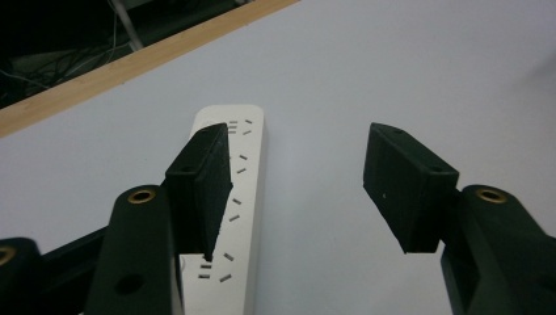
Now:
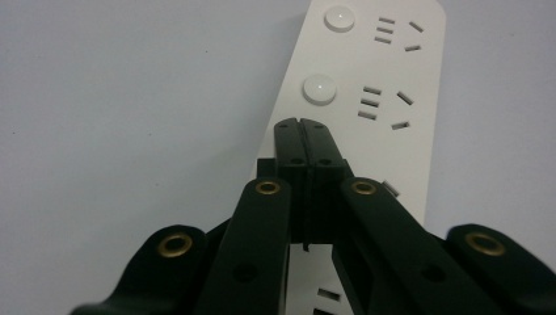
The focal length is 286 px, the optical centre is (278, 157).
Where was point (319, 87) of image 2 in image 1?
hidden
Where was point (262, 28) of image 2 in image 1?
[176, 140]
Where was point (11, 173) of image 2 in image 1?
hidden
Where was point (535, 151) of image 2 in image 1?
[334, 167]
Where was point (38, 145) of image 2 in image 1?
[44, 237]
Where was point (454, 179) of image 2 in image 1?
[290, 193]
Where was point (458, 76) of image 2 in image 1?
[289, 138]
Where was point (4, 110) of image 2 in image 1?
[21, 224]
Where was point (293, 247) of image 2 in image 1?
[187, 241]
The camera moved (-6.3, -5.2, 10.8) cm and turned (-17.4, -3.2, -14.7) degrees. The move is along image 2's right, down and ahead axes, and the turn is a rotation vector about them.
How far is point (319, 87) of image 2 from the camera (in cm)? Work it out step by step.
Match in image 1: hidden, so can't triangulate
Depth by eye ≈ 12.6 cm
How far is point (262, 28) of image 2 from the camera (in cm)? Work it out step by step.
Match in image 1: (176, 140)
Lens distortion: small
Corrected for the turn = (176, 140) rotated by (17.4, 3.2, 14.7) degrees = (206, 25)
Shift in x = 206 − 262 = -56 px
Pixels from centre = 206 − 278 = -72 px
Depth = (focal length × move right − pixels from centre × move ahead) ÷ shift = (286 × (-6.3) − (-72) × 10.8) ÷ (-56) = (-1801.8 − (-777.6)) ÷ (-56) = -1024.2 ÷ (-56) = 18.3 cm
